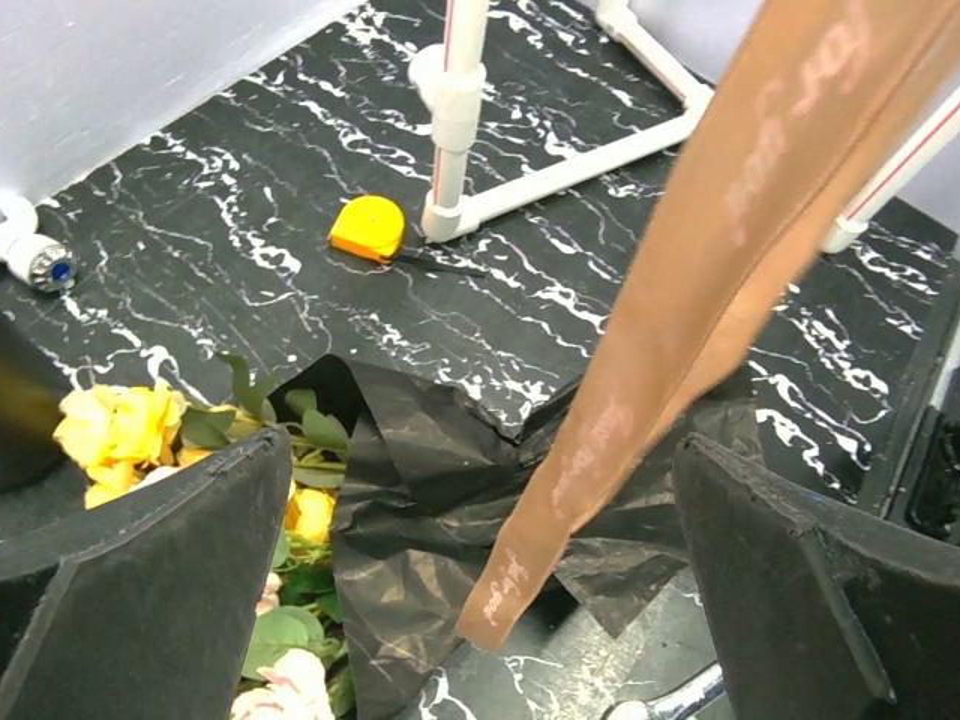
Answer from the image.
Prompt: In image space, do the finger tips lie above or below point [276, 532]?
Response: above

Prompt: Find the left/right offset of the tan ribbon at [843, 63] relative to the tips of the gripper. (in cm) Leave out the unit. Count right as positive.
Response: +5

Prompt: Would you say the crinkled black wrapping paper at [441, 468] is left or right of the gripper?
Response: left

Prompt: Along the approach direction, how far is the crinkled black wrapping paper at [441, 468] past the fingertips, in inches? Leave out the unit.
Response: 5

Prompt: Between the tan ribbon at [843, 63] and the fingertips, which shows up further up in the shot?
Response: the tan ribbon at [843, 63]

